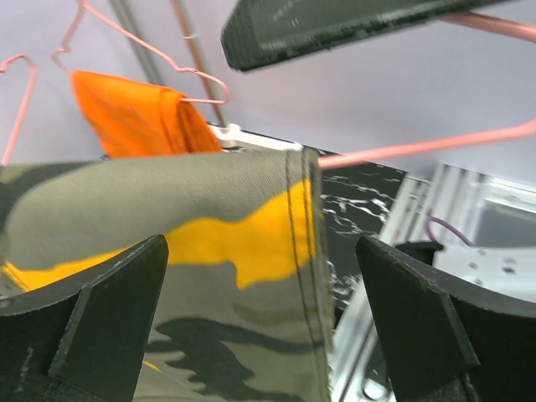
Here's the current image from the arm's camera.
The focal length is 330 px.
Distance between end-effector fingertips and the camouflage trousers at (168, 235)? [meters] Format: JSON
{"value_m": 0.044}
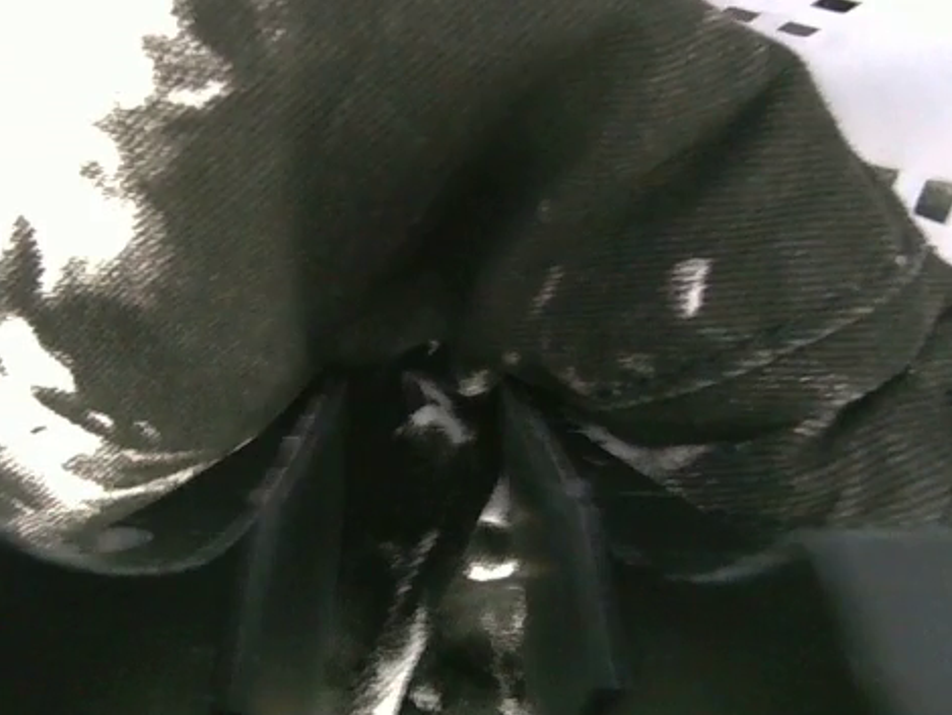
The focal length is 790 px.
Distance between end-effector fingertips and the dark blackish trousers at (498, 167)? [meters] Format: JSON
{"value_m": 0.062}
